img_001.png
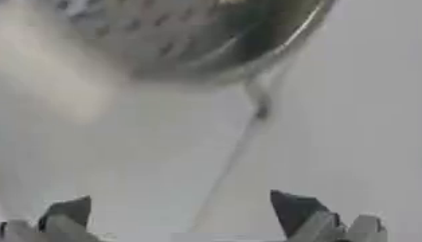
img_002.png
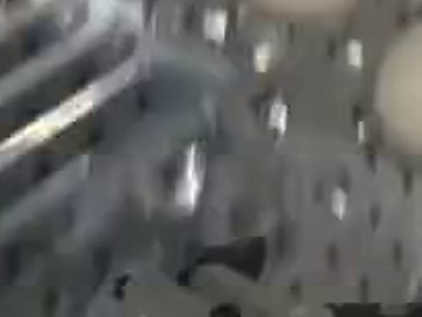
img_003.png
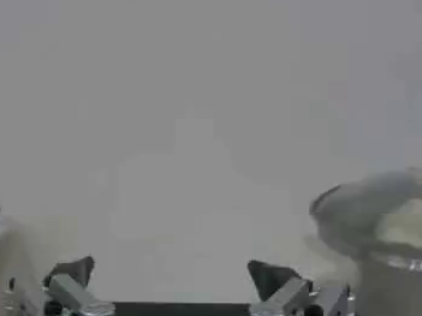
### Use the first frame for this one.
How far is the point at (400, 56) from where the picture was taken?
Approximately 54.0 cm.

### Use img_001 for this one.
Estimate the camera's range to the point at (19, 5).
Approximately 27.4 cm.

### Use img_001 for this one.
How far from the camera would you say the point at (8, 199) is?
Approximately 42.2 cm.

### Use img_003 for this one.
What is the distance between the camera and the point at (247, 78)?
Approximately 45.8 cm.

